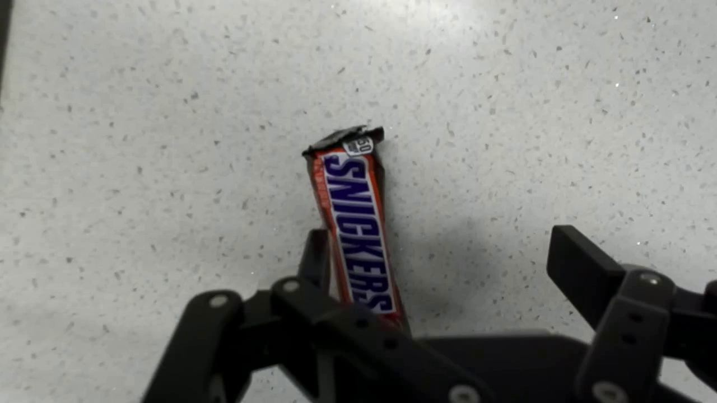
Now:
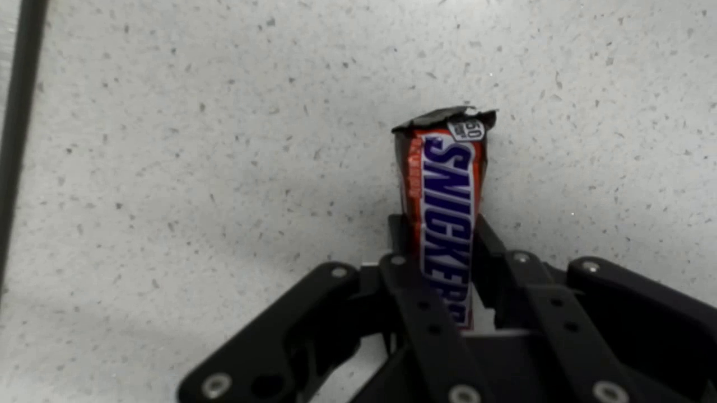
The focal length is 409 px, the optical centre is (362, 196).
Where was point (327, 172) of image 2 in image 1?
[255, 219]
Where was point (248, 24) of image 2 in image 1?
[175, 99]
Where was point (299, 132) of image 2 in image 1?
[227, 186]
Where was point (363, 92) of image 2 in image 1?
[281, 148]
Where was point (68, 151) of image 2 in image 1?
[22, 214]
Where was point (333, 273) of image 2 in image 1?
on the gripper
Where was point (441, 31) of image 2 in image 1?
[344, 94]
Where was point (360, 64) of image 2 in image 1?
[276, 125]
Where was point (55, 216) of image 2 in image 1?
[11, 272]
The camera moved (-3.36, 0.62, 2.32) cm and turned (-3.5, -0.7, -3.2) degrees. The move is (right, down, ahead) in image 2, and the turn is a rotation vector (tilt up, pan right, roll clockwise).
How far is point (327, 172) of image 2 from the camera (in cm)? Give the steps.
Match in image 1: (255, 219)
Lens distortion: small
Without the rotation = (255, 219) rotated by (3.5, 0.7, 3.2) degrees = (260, 188)
Shift in x = 260 − 327 = -67 px
Pixels from centre = 260 − 362 = -102 px
Depth = (focal length × move right − pixels from centre × move ahead) ÷ shift = (409 × (-3.36) − (-102) × 2.32) ÷ (-67) = (-1374.24 − (-236.64)) ÷ (-67) = -1137.6 ÷ (-67) = 17.0 cm
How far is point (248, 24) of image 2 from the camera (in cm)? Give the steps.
Match in image 1: (175, 99)
Lens distortion: small
Without the rotation = (175, 99) rotated by (3.5, 0.7, 3.2) degrees = (184, 62)
Shift in x = 184 − 248 = -64 px
Pixels from centre = 184 − 362 = -178 px
Depth = (focal length × move right − pixels from centre × move ahead) ÷ shift = (409 × (-3.36) − (-178) × 2.32) ÷ (-64) = (-1374.24 − (-412.96)) ÷ (-64) = -961.28 ÷ (-64) = 15.0 cm
